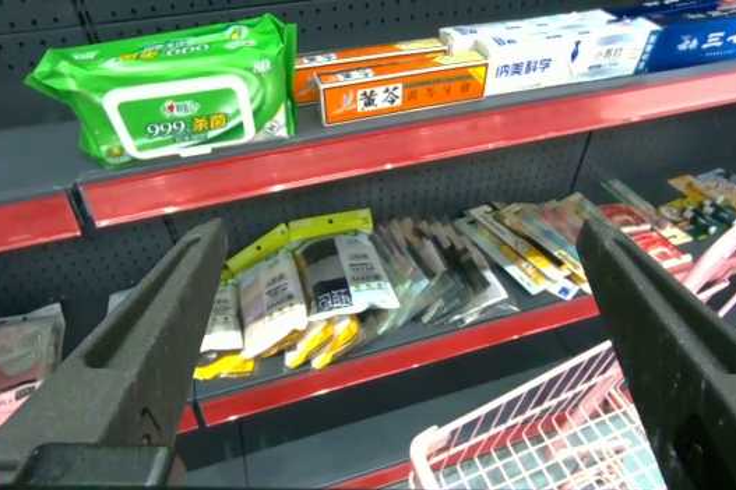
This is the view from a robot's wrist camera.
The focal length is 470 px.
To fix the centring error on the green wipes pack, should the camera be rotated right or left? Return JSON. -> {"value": "left"}
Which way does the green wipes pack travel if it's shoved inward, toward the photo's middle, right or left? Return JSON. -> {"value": "right"}
